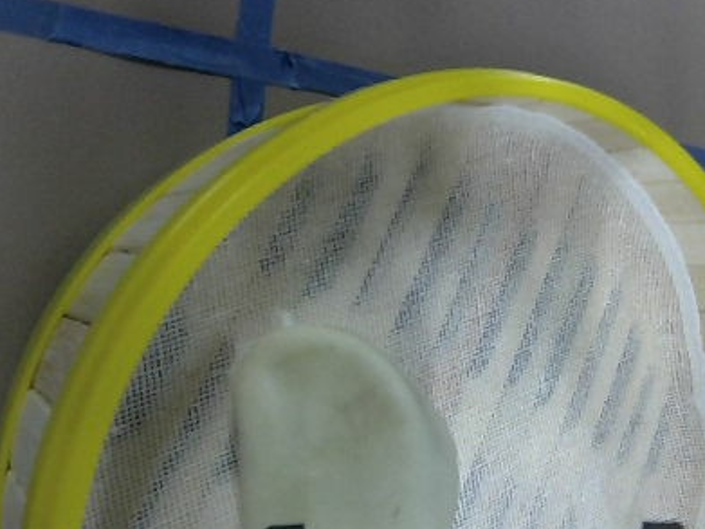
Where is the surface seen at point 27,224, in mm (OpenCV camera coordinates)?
(-77, -9, 203)

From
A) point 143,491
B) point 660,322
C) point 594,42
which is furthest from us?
point 594,42

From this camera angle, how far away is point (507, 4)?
27.0 cm

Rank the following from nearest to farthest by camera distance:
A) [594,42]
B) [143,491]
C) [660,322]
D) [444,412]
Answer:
1. [143,491]
2. [444,412]
3. [660,322]
4. [594,42]

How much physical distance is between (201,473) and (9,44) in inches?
4.35

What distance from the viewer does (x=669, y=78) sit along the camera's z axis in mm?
309

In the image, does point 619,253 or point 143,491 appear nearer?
point 143,491

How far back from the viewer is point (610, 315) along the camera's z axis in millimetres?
253

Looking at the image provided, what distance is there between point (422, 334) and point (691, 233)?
0.089 m

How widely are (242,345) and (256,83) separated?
7.3 centimetres

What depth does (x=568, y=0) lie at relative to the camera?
0.928 ft

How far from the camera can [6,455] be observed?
194 mm

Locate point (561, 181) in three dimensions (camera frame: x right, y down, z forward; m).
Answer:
(0.061, -0.024, 0.239)

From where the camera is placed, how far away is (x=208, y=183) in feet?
0.550

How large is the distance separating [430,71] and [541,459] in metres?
0.124

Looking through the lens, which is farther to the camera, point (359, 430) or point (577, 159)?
point (577, 159)

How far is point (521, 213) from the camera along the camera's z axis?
0.238 metres

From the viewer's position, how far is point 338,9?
0.241 meters

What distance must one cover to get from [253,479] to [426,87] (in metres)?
0.103

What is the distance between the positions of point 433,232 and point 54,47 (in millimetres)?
106

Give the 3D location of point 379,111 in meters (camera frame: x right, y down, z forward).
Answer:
(0.006, -0.033, 0.181)

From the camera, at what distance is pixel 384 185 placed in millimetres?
221

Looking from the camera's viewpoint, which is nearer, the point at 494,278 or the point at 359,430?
the point at 359,430
